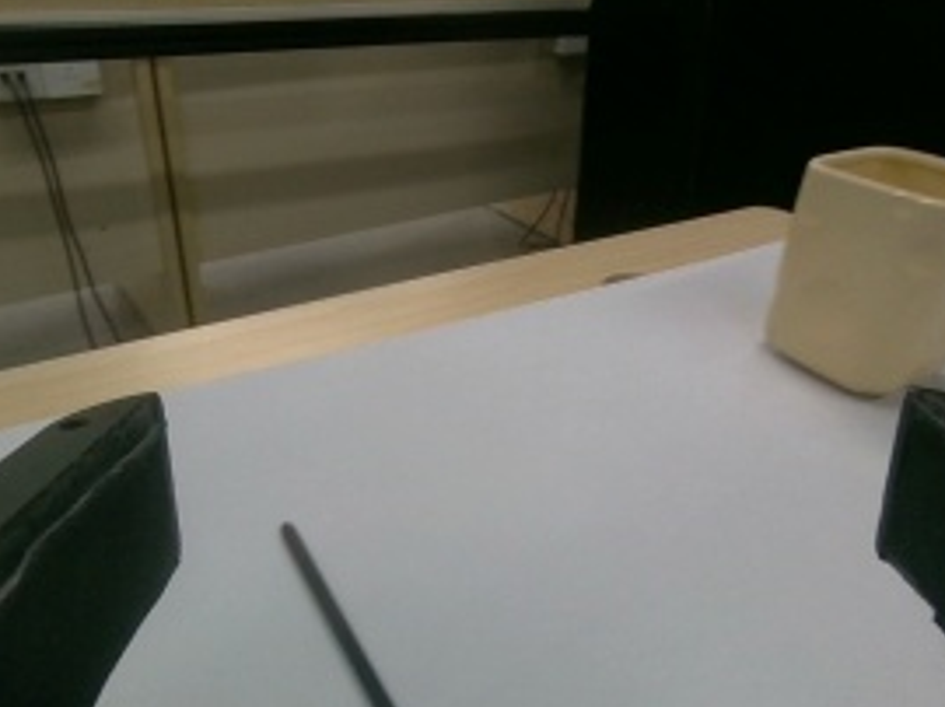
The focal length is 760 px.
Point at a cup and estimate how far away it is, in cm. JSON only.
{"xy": [908, 215], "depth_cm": 34.4}
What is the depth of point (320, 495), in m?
0.316
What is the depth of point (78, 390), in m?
0.413
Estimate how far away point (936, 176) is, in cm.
39.9
